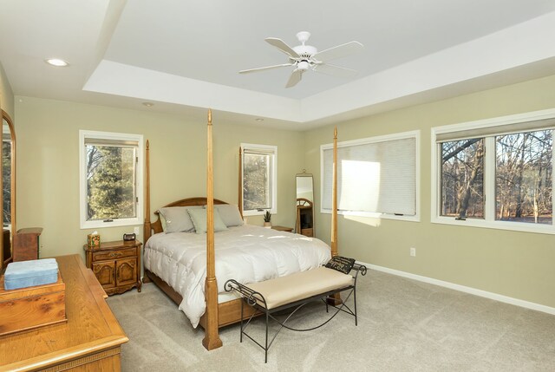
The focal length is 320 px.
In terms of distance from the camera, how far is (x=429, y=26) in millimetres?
2967

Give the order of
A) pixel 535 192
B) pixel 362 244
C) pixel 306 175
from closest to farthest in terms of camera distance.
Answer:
1. pixel 535 192
2. pixel 362 244
3. pixel 306 175

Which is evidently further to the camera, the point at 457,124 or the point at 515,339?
the point at 457,124

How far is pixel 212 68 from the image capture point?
13.0 ft

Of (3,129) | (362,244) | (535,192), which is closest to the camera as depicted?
(3,129)

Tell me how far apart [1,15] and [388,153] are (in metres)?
4.44

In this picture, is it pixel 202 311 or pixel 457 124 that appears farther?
pixel 457 124

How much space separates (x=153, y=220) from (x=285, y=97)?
2.83 metres

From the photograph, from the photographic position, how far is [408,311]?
3.35 m

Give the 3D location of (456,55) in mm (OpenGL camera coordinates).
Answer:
(1913, 1390, -3436)

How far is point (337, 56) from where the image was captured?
2.62m

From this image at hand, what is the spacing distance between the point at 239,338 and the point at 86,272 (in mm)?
1349

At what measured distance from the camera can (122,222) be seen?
4359mm

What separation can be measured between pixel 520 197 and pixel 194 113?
166 inches

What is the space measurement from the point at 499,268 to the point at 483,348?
141 cm

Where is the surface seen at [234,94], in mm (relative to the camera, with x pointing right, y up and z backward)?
(-634, 1344, -4746)

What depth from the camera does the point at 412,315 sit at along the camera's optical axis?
10.7ft

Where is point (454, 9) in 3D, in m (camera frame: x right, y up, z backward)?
(1.48, 1.47, -2.69)

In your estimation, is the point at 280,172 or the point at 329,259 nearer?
the point at 329,259

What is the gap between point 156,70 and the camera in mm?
3994

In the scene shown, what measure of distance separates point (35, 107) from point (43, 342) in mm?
3567

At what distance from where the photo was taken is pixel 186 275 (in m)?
2.97

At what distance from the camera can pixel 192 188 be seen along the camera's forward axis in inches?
196
